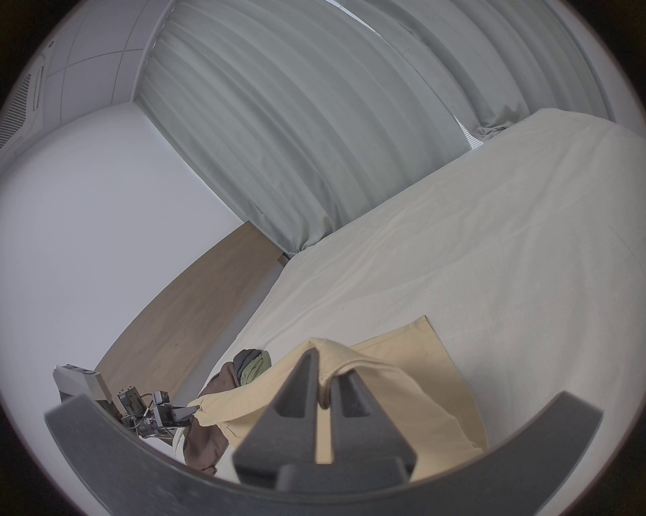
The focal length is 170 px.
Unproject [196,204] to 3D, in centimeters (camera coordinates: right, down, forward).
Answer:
(-96.6, -41.7, 112.9)

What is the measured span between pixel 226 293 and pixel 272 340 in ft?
1.95

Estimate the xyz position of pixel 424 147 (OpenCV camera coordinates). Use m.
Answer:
(0.519, -0.562, 0.711)

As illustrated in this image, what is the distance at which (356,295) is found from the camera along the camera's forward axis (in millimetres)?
457

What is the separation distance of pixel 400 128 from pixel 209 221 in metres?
1.37

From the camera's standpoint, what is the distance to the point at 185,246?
969 mm

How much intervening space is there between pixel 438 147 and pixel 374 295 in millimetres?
838

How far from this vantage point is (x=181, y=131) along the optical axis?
3.166 feet

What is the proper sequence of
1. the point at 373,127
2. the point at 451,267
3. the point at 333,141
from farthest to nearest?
the point at 333,141 → the point at 373,127 → the point at 451,267

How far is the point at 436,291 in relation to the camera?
0.28 m

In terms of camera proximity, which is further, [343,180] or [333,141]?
[343,180]

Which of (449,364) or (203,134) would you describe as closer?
(449,364)

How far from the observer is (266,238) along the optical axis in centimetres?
137.7

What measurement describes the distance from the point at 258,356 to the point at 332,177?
3.155 feet

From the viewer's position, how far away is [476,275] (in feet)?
0.79

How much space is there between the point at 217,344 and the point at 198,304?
25.2cm

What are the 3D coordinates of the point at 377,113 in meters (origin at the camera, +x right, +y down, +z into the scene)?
(0.268, -0.711, 0.675)

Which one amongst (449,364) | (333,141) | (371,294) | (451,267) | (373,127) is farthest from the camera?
(333,141)

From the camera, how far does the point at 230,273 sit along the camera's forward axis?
106.8 centimetres

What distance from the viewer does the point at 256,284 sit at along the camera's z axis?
3.802 ft

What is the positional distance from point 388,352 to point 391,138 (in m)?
0.93

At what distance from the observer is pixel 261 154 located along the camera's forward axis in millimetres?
997

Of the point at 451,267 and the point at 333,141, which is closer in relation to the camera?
the point at 451,267
